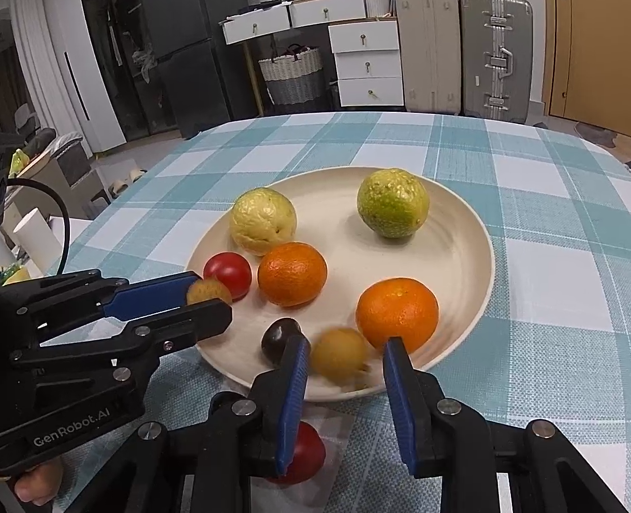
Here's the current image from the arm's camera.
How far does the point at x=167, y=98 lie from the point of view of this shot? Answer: about 265.9 cm
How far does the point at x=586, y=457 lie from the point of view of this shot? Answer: about 8.6 cm
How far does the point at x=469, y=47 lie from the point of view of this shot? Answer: about 132.5 cm
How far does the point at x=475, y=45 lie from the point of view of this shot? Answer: about 129.6 cm
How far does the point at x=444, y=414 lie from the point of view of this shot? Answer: about 7.0 cm
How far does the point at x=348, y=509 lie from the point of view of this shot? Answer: about 10.6 cm
